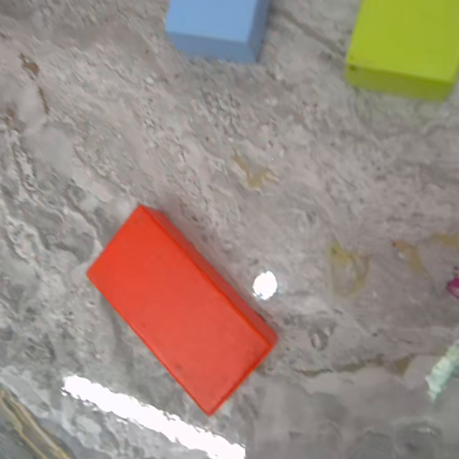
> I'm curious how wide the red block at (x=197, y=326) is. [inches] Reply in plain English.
Side to side, the width of the red block at (x=197, y=326) is about 1.2 inches.
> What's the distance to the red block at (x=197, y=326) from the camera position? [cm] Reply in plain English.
Looking through the camera, the red block at (x=197, y=326) is about 12.9 centimetres away.
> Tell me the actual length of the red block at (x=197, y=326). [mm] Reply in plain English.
At its longest, the red block at (x=197, y=326) measures roughly 59 millimetres.
